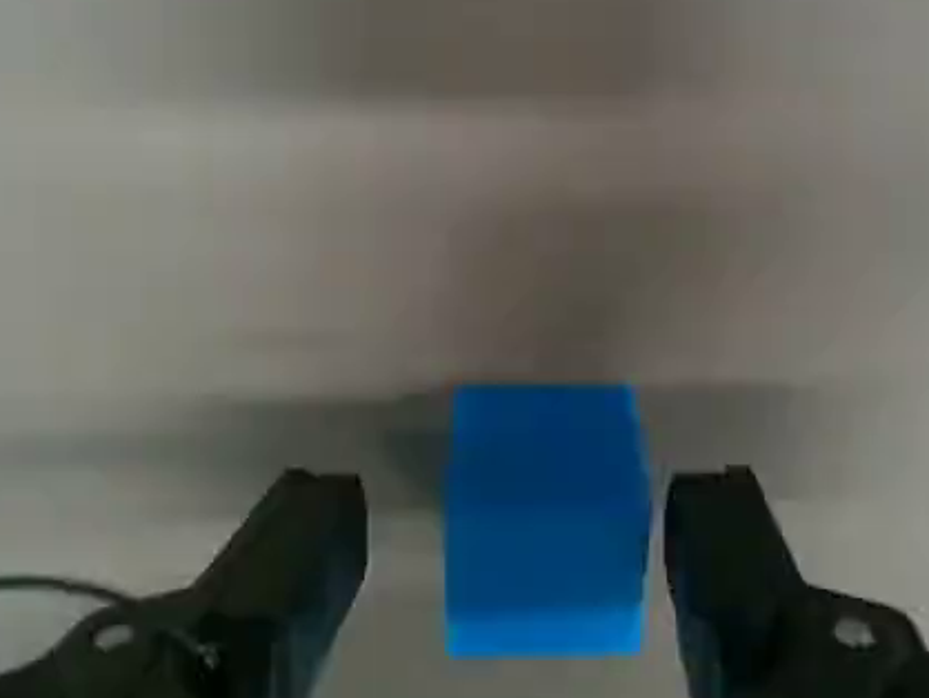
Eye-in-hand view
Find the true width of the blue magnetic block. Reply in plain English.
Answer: roughly 3.3 cm
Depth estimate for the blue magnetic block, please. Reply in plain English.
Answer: Close to 14.3 cm.
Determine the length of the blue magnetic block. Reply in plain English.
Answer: around 4.7 cm
